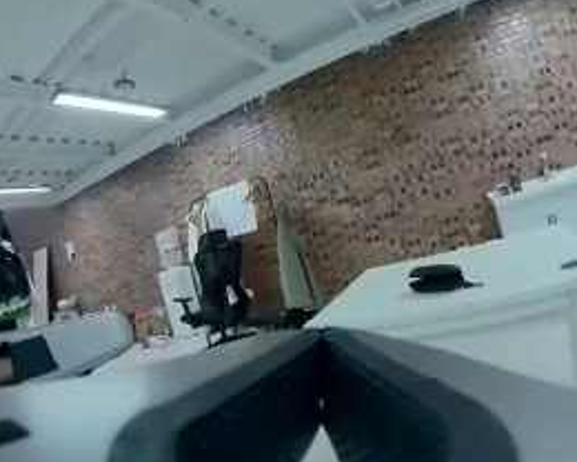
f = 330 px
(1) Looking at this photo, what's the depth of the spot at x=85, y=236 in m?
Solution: 5.62 metres
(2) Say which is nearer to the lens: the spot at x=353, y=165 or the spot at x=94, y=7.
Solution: the spot at x=94, y=7
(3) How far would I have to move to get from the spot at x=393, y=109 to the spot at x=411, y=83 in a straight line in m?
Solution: 0.28 metres
